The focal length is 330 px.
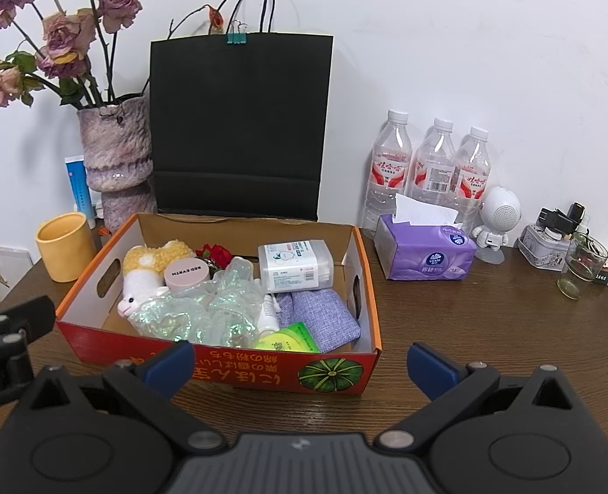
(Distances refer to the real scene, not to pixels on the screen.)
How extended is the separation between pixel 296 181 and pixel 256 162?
2.45 inches

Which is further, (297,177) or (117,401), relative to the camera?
(297,177)

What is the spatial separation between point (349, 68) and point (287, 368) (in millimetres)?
445

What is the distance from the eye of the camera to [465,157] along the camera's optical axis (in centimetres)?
48.2

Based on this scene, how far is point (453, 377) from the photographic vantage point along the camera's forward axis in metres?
0.090

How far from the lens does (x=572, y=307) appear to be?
432 millimetres

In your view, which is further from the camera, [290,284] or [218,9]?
[218,9]

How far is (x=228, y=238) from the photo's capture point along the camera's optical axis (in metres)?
0.463

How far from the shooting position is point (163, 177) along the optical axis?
45.4 cm

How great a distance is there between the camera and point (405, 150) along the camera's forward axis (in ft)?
1.566

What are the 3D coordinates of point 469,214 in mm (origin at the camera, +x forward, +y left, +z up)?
(517, -288, 60)

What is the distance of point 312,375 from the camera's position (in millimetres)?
278

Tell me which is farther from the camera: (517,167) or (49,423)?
(517,167)

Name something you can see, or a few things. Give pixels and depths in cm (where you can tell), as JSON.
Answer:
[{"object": "pink round tin", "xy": [185, 274], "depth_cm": 36.5}, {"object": "purple cloth pouch", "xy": [317, 316], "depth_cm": 35.0}, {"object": "plush alpaca", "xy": [141, 274], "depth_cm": 35.9}, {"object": "glass jar", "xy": [581, 266]}, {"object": "white wipes pack", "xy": [295, 266], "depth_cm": 36.1}, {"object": "orange cardboard box", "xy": [369, 296], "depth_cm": 32.2}]

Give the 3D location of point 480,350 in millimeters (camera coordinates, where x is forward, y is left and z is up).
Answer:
(358, -226, -129)

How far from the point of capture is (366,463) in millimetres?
45

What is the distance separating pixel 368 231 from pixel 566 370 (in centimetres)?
40.0

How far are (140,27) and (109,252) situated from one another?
40.2cm
